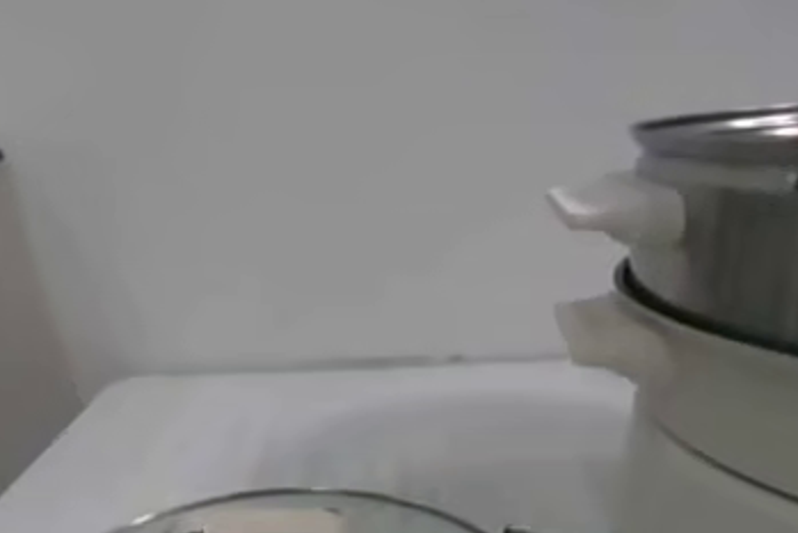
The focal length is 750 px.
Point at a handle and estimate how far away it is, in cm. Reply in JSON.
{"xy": [627, 207], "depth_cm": 30.4}
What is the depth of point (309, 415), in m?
0.611
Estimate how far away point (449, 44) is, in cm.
60.9
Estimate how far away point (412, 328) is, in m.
0.693
